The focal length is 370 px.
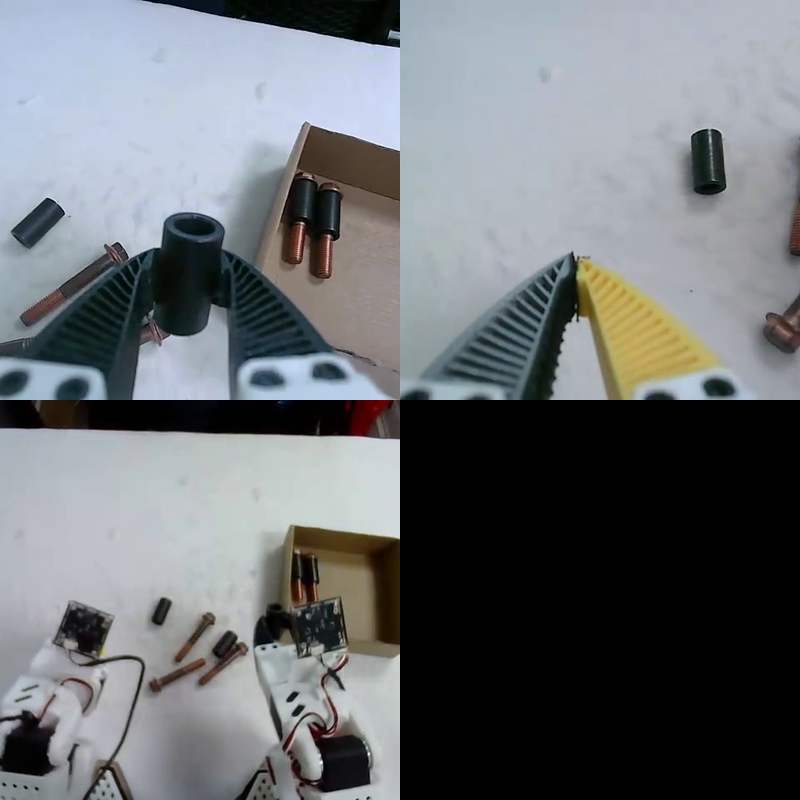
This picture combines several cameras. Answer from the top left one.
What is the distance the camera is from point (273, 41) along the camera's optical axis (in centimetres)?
42.8

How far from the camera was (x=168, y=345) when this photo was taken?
0.782ft

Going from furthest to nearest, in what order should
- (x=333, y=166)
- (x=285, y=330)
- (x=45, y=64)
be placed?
(x=45, y=64), (x=333, y=166), (x=285, y=330)

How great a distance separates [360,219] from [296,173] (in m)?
0.062

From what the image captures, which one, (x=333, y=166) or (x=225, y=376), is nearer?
(x=225, y=376)

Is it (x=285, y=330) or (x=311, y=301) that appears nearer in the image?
(x=285, y=330)

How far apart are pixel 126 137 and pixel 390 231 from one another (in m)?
0.231

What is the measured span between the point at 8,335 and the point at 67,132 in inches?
6.97

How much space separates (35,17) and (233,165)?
12.26 inches

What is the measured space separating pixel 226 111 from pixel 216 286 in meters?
0.261

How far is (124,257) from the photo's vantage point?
263 millimetres

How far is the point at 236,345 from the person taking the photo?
0.086 metres

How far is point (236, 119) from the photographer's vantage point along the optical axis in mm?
353

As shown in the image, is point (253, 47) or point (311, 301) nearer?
point (311, 301)

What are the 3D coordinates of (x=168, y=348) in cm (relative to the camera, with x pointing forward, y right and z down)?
(23.7, -2.0, 9.4)

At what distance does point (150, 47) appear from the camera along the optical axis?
41.3cm

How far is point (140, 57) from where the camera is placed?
403 mm

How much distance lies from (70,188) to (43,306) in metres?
0.099

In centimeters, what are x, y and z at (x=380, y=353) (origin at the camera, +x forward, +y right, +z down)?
(24.0, 11.5, 9.8)

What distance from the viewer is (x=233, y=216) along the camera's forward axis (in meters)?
0.292

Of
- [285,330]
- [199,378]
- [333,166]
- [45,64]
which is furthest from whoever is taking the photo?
[45,64]

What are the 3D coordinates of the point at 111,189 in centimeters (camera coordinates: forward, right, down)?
(30.3, -7.2, -0.8)

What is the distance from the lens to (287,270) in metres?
0.268
